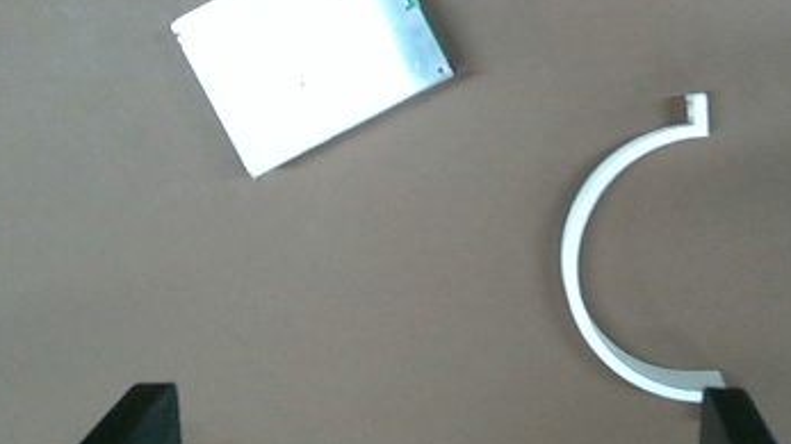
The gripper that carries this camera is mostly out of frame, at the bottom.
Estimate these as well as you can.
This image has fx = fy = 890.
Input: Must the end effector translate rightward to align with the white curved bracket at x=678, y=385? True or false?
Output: True
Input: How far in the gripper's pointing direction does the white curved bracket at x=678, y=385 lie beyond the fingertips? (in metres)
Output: 0.352 m
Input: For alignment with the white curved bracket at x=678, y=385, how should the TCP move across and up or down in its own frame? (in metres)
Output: Right by 0.119 m and down by 0.140 m
